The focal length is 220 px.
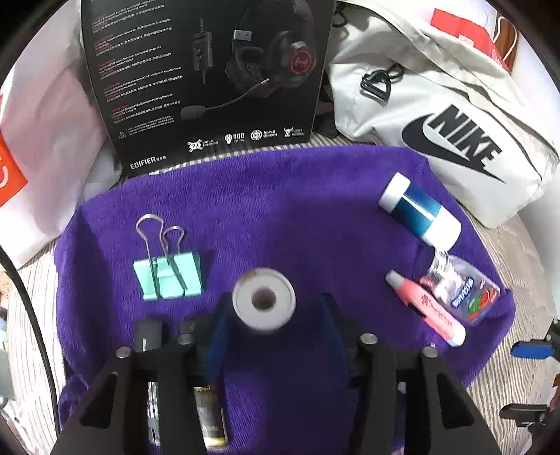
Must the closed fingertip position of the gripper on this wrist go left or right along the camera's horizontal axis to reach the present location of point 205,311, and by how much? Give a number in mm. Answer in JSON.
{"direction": "left", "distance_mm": 43}

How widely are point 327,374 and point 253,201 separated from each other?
131 mm

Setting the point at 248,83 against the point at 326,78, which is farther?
the point at 326,78

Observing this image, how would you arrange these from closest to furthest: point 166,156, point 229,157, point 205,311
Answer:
point 205,311
point 229,157
point 166,156

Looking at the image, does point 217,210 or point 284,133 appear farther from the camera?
point 284,133

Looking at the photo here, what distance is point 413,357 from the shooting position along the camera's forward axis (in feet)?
0.21

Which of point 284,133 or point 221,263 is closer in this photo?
point 221,263

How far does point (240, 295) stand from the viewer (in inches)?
3.92

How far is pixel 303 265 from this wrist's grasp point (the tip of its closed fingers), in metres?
0.03

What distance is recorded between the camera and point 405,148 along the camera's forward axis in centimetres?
17.9

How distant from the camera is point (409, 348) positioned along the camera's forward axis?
0.373 feet

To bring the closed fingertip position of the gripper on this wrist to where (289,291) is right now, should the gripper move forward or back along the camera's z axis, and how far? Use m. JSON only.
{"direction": "back", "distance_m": 0.029}

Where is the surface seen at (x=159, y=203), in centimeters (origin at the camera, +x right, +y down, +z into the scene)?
(-8.6, -2.9, 13.9)

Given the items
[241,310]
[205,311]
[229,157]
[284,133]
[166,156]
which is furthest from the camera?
[284,133]

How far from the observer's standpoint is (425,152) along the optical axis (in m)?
0.17

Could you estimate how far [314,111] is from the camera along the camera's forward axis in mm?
194

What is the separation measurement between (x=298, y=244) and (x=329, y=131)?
179 millimetres

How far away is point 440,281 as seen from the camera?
118 millimetres

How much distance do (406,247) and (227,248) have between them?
0.14m

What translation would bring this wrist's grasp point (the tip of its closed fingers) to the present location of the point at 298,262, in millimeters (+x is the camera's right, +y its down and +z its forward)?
(15, -22, 12)

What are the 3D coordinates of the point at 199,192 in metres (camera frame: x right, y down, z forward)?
(-0.057, -0.037, 0.148)

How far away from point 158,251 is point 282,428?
0.14 meters

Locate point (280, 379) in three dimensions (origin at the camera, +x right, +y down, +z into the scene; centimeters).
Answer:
(0.2, 7.7, 10.4)

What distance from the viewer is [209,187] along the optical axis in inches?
5.85

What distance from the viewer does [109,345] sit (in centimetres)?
9.6

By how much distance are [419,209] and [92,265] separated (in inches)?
9.93

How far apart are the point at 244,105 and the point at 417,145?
17.9 cm
